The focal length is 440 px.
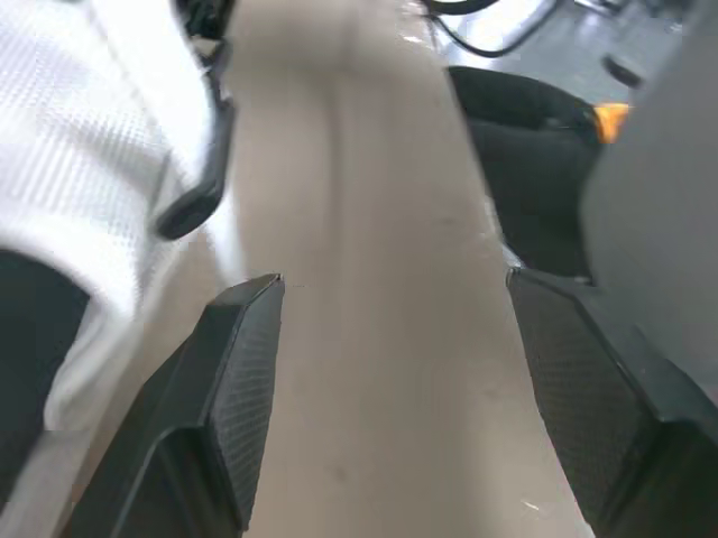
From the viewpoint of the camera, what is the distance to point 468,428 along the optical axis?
0.153 meters

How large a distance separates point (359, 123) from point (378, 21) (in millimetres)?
128

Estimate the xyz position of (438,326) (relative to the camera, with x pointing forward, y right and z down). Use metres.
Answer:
(0.173, 0.030, 0.024)

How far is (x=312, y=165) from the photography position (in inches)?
7.96

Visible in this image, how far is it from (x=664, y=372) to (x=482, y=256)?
0.145 m

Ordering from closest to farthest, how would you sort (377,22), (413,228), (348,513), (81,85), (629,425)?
(629,425) < (81,85) < (348,513) < (413,228) < (377,22)

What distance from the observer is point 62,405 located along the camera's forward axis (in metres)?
0.098

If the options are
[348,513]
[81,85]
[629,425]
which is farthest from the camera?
[348,513]

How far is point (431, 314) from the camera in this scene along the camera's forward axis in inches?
6.92

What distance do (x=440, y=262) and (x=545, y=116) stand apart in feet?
2.728

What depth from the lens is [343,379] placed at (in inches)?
5.80

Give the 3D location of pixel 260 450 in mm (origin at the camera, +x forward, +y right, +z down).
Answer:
(76, -18, 32)

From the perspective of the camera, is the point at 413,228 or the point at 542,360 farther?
the point at 413,228

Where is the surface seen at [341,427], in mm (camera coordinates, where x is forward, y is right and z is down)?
(138, -7, 51)

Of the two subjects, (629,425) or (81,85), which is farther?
(81,85)

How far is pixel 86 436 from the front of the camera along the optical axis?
10.9cm

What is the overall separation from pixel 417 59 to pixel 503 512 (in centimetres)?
26.9

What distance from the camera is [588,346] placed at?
0.071 meters

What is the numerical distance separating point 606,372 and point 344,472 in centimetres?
8.9

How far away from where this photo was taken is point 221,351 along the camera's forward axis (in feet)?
0.216

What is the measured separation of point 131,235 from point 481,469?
0.127 metres

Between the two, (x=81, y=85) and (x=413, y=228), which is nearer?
(x=81, y=85)

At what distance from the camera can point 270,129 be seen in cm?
20.7
